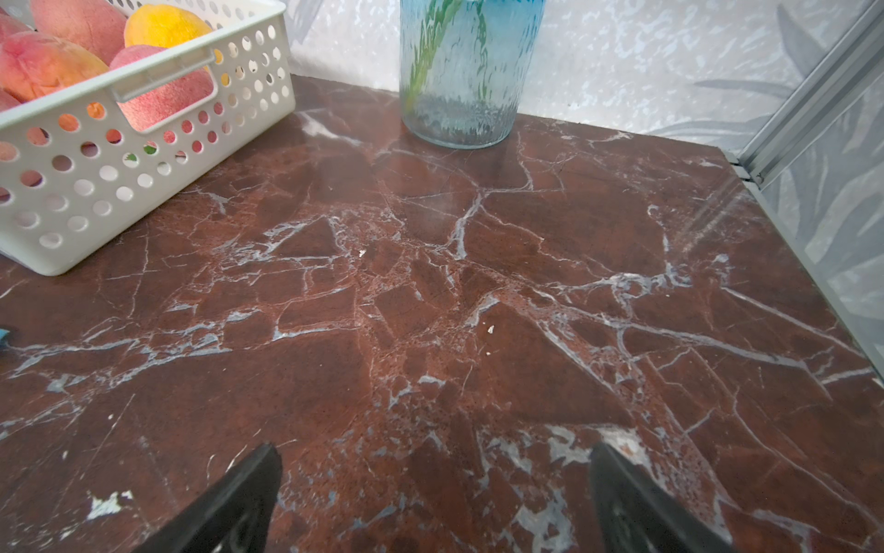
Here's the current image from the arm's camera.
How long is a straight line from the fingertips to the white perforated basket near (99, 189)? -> Looks like 10.0 inches.
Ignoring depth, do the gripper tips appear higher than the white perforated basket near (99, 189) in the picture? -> No.
